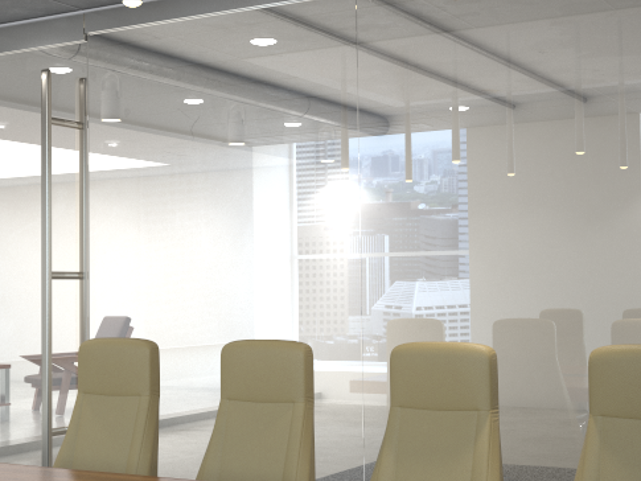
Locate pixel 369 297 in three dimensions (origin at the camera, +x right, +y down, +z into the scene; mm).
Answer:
(277, 328, 6724)

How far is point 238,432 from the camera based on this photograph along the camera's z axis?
499 centimetres

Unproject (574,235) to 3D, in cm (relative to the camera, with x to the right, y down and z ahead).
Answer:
(132, -2, 618)

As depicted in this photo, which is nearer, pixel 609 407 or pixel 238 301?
pixel 609 407

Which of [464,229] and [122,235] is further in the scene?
[122,235]

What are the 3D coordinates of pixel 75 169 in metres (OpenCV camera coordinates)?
(-1.64, -0.47, 7.78)

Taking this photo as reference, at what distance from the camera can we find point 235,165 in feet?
23.5

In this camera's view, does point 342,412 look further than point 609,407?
Yes

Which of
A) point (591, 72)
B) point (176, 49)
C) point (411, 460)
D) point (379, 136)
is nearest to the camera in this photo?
point (411, 460)

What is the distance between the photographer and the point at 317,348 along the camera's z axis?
22.5 feet

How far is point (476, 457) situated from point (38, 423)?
4226 millimetres

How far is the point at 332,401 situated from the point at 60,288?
2156 mm

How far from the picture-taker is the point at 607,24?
20.1ft

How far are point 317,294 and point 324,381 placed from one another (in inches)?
20.0

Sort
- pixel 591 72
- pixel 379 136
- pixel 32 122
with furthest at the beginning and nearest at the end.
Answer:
pixel 32 122
pixel 379 136
pixel 591 72

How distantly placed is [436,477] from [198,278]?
3.08m

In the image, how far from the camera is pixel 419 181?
6602 mm

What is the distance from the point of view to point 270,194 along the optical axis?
706cm

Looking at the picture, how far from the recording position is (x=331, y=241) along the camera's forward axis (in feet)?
22.5

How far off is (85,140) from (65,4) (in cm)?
90

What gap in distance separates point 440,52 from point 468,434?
272 centimetres

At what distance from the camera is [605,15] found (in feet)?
20.1

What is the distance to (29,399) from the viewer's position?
7903 millimetres
